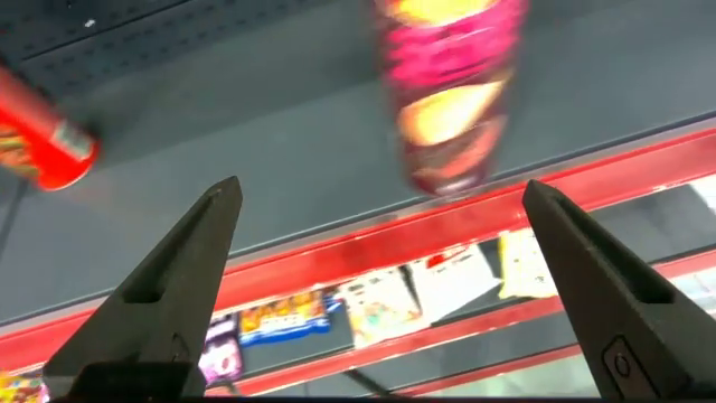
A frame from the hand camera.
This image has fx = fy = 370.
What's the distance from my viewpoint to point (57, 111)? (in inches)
13.2 in
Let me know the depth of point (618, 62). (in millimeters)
293 mm
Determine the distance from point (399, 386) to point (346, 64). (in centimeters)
84.7 cm
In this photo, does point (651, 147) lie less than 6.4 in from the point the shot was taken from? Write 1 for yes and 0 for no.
0
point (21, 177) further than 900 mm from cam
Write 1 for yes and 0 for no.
0
